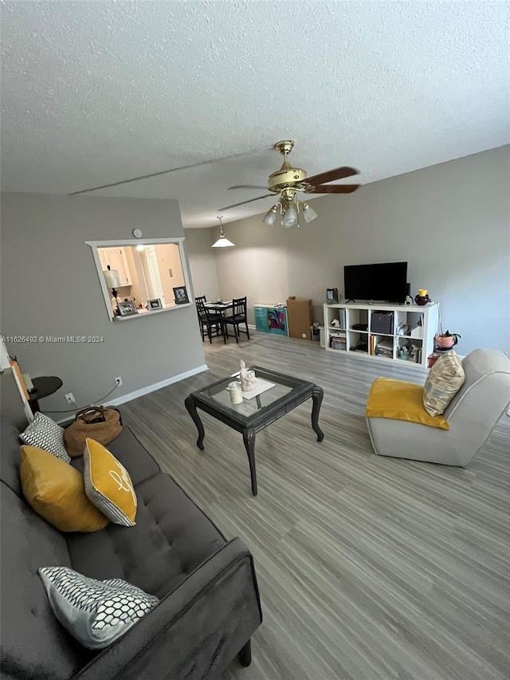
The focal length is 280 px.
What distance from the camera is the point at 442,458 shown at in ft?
6.70

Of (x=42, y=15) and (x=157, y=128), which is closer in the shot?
(x=42, y=15)

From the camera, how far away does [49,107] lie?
146cm

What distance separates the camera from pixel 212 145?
6.91 feet

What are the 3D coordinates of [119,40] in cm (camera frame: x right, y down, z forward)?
(-52, -116, 109)

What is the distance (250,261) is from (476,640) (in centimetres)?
593

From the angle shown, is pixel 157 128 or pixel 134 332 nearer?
pixel 157 128

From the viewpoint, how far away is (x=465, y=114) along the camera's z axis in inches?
81.7

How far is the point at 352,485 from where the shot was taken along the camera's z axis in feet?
6.49

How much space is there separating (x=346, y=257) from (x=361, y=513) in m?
3.77

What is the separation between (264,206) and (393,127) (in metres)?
2.93

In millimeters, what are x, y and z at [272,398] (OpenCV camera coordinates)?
(144, 467, 2264)

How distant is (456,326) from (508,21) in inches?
122

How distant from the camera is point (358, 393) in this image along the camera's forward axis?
3223 millimetres

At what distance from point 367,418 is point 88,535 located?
6.18 ft

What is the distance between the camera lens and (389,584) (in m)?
1.39

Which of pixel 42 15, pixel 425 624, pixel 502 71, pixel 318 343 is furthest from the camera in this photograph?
pixel 318 343

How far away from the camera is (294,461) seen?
228 cm

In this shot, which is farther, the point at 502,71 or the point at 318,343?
the point at 318,343

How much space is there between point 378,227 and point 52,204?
405 centimetres

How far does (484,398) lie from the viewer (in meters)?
1.79

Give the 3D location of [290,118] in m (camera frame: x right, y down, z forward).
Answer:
(0.23, -1.44, 1.83)

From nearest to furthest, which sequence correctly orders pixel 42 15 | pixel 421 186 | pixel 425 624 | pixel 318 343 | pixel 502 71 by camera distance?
pixel 42 15 → pixel 425 624 → pixel 502 71 → pixel 421 186 → pixel 318 343
